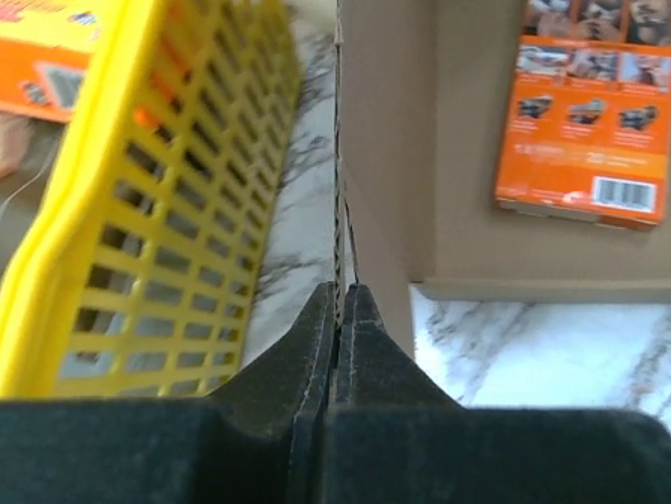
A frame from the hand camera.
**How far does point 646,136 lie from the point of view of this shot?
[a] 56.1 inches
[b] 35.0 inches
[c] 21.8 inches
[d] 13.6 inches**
d

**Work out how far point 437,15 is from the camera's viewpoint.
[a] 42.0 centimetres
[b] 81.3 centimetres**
a

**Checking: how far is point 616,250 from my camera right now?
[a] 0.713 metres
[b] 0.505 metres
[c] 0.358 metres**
c

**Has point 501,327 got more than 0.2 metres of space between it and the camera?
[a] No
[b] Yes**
b

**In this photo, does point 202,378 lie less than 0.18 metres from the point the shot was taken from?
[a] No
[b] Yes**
a

